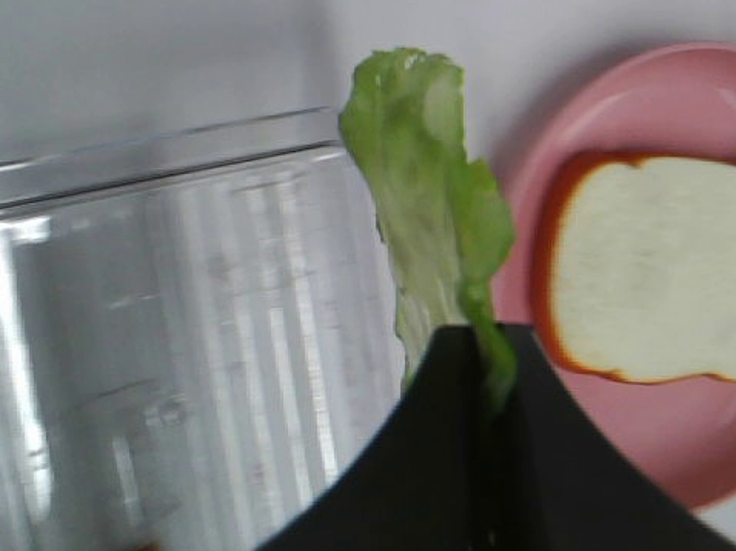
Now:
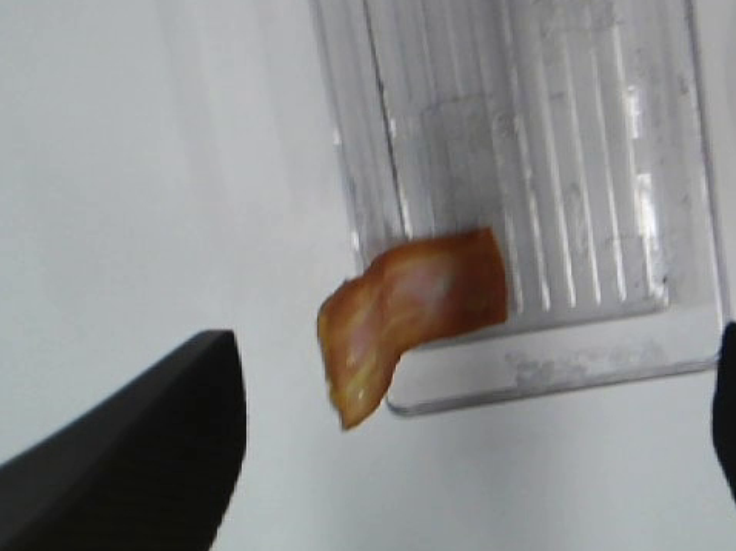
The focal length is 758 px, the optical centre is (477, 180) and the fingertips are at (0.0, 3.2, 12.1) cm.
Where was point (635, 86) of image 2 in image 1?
[326, 341]
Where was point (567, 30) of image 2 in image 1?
[247, 292]
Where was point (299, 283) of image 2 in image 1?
out of view
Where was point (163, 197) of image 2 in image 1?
out of view
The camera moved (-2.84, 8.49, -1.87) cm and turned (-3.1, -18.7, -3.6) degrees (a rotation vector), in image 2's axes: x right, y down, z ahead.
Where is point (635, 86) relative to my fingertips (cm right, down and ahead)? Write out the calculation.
Match in image 1: (326, 341)
Lens distortion: small
Corrected for the turn = (326, 341) rotated by (3.1, 18.7, 3.6) degrees = (568, 295)
Disparity in y = 295 - 86 = 209 px
Pixels from centre = 295 - 180 = 115 px
Depth = (focal length · move down - pixels from centre · move ahead) / disparity = (758 · 8.49 - 115 · (-1.87)) / 209 = (6435.42 - (-215.05)) / 209 = 6650.47 / 209 = 31.8 cm
Right of the camera = (x - centre x) · depth / focal length = (635 - 477) · 31.8 / 758 = 6.6 cm
Down from the camera = (y - centre y) · depth / focal length = (86 - 180) · 31.8 / 758 = -3.9 cm
Offset = (right, down, depth) - fingertips = (6.6, -3.9, 31.8) - (0.0, 3.2, 12.1) = (6.6, -7.1, 19.7) cm
Would the fingertips close on that exact spot? no
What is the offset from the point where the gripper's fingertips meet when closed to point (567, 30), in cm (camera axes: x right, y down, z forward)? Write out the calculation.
Match in image 1: (247, 292)
Lens distortion: small
Corrected for the turn = (247, 292) rotated by (3.1, 18.7, 3.6) degrees = (497, 240)
Disparity in y = 240 - 30 = 210 px
Pixels from centre = 240 - 180 = 60 px
Depth = (focal length · move down - pixels from centre · move ahead) / disparity = (758 · 8.49 - 60 · (-1.87)) / 210 = (6435.42 - (-112.2)) / 210 = 6547.62 / 210 = 31.2 cm
Right of the camera = (x - centre x) · depth / focal length = (567 - 477) · 31.2 / 758 = 3.7 cm
Down from the camera = (y - centre y) · depth / focal length = (30 - 180) · 31.2 / 758 = -6.2 cm
Offset = (right, down, depth) - fingertips = (3.7, -6.2, 31.2) - (0.0, 3.2, 12.1) = (3.7, -9.4, 19.1) cm
Would the fingertips close on that exact spot? no
